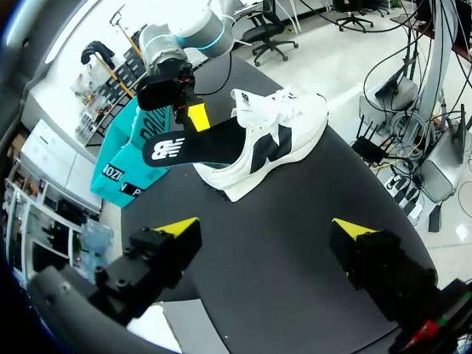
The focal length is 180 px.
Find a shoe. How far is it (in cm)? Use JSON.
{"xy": [284, 122], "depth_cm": 31.3}
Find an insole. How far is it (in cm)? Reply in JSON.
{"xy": [219, 144], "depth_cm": 27.9}
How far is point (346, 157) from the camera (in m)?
0.313
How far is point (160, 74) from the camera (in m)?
0.256
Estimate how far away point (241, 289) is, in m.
0.253
